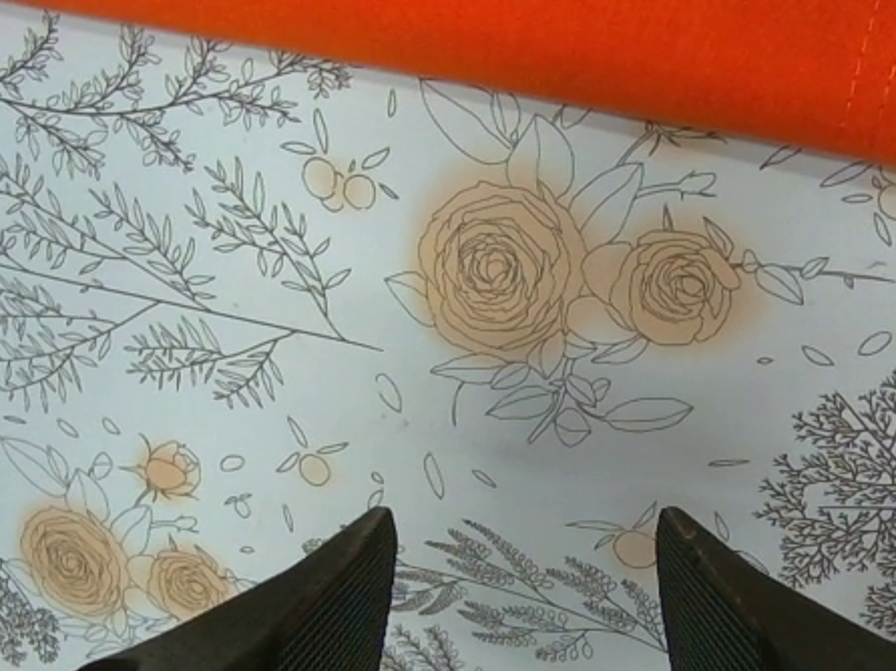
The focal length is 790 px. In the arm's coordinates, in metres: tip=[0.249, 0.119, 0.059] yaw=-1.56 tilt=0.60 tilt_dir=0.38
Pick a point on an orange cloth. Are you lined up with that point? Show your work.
Orange cloth: pixel (866, 43)
Where the gripper would land if it went straight down: (574, 440)
Offset right in the picture ≈ 0.056 m
Offset up in the picture ≈ 0.085 m
Picture right, in the arm's axes = (cos(yaw), sin(yaw)) = (cos(-1.56), sin(-1.56)) = (0.011, -1.000)
Picture up, in the arm's axes = (-sin(yaw), cos(yaw)) = (1.000, 0.011)
Move = offset right * picture right + offset up * picture up = 0.056 * (0.011, -1.000) + 0.085 * (1.000, 0.011) = (0.086, -0.055) m
New position = tip + move = (0.249, 0.119) + (0.086, -0.055) = (0.335, 0.064) m
Distance to move = sqrt(0.086^2 + (-0.055)^2) = 0.102 m
Lined up (within 0.02 m)? 0.102 >= 0.02, so no
